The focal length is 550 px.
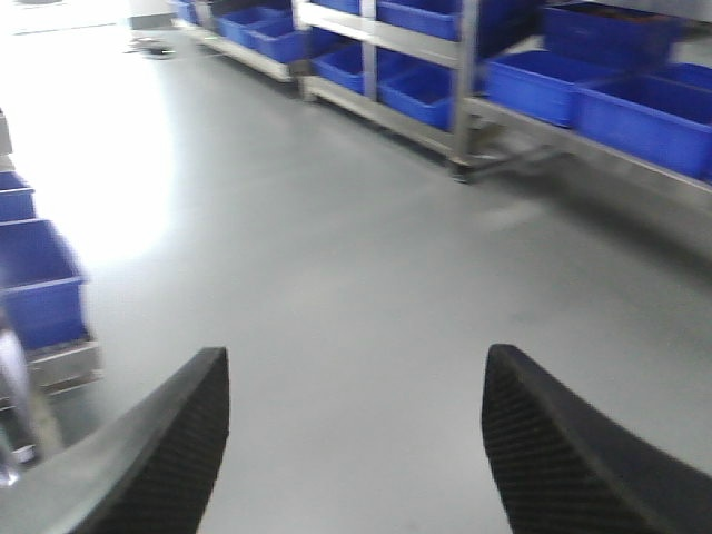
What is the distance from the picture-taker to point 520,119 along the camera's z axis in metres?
2.101

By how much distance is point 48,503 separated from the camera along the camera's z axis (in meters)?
0.070

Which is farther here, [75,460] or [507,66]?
[507,66]

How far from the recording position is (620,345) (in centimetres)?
160.5

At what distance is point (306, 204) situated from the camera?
232.5 centimetres

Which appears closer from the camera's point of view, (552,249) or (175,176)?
(552,249)

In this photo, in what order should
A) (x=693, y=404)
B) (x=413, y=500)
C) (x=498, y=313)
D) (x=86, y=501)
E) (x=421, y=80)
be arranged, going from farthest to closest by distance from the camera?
(x=421, y=80) > (x=498, y=313) > (x=693, y=404) > (x=413, y=500) > (x=86, y=501)

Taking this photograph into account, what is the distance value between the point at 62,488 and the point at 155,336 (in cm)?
166.2

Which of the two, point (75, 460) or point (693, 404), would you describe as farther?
point (693, 404)

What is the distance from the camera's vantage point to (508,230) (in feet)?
7.059

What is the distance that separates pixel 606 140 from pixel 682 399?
2.857 ft

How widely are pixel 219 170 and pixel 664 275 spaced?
1.904m

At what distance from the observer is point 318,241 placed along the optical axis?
2.071m

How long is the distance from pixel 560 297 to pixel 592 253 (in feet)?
1.091

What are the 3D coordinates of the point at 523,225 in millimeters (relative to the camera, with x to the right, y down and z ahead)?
(667, -94, 2185)

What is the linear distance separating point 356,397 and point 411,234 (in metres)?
0.848

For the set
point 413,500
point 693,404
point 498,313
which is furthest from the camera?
point 498,313

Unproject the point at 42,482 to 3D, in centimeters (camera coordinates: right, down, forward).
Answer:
(-4.2, 3.2, 7.5)

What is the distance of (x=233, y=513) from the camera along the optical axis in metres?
1.163

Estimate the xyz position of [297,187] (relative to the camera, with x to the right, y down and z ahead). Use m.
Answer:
(-0.257, -0.275, 2.455)

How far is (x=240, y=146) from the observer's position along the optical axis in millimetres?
2857

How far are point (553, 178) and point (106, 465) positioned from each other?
8.742ft

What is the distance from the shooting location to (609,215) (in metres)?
2.258
